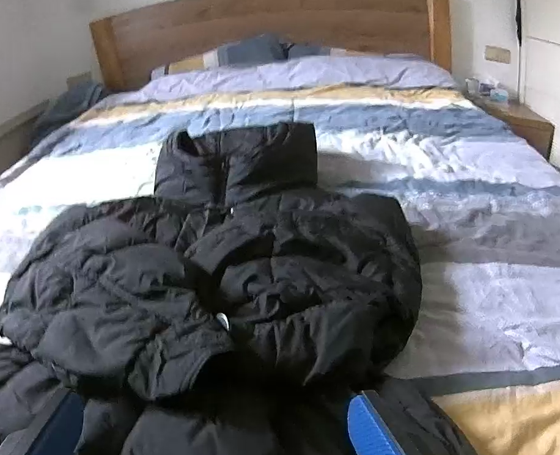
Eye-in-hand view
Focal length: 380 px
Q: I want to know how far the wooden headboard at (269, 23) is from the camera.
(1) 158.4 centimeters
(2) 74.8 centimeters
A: (1) 158.4 centimeters
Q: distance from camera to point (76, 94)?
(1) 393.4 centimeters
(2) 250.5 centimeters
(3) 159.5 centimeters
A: (3) 159.5 centimeters
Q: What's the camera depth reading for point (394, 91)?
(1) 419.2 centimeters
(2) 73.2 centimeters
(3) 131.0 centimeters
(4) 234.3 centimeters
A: (3) 131.0 centimeters
